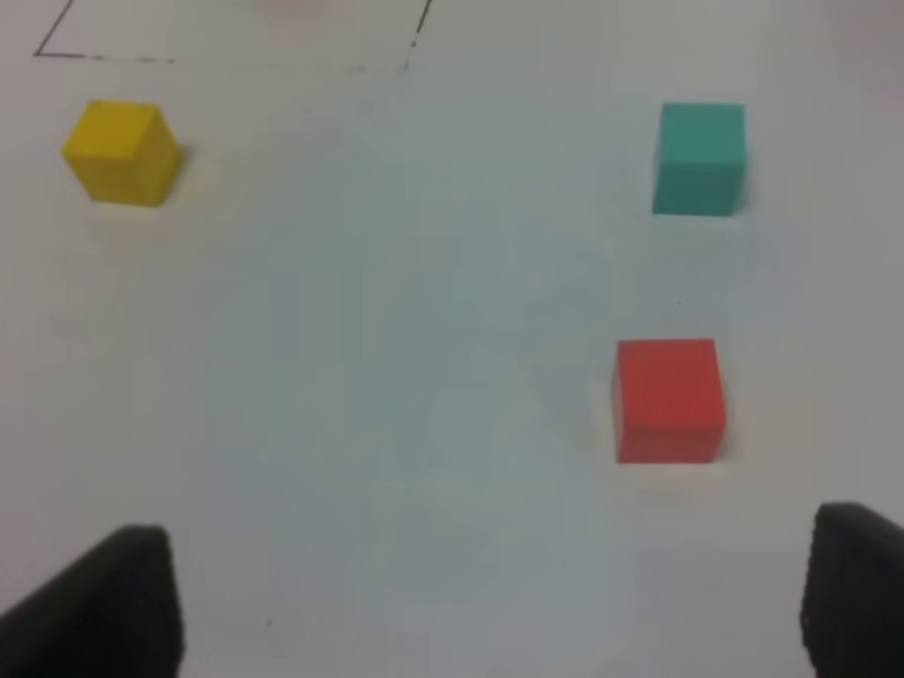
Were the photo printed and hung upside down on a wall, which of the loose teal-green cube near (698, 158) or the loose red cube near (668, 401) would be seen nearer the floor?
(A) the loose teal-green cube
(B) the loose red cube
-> A
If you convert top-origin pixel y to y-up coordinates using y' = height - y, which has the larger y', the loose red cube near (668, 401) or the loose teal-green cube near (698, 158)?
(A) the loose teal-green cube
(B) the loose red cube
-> A
